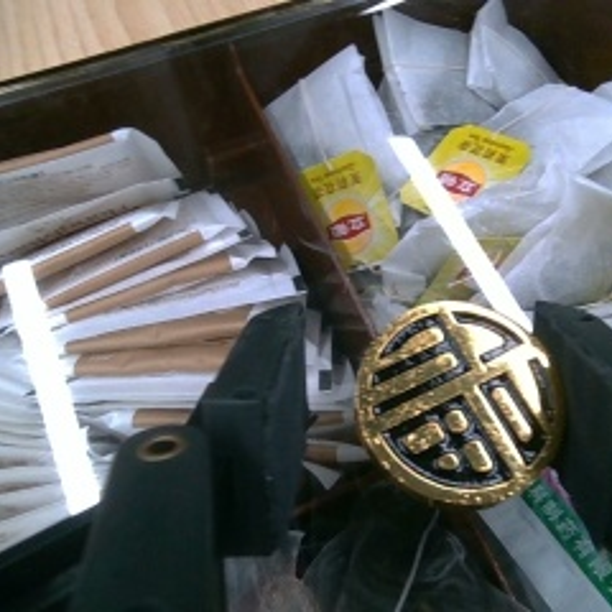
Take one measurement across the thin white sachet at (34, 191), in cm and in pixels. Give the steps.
Real size ≈ 1.7 cm
Edges: (26, 156), (40, 218)
Size in the image = √((40 − 26)² + (218 − 156)²) = 64 px
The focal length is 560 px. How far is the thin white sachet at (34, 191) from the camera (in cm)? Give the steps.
Distance from the camera = focal length × real size ÷ size in the image = 560 × 1.7 ÷ 64 = 14.9 cm
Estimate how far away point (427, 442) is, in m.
0.079
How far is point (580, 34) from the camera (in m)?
0.188
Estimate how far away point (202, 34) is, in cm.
15.3
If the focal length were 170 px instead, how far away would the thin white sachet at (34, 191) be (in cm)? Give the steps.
Distance from the camera = focal length × real size ÷ size in the image = 170 × 1.7 ÷ 64 = 4.5 cm
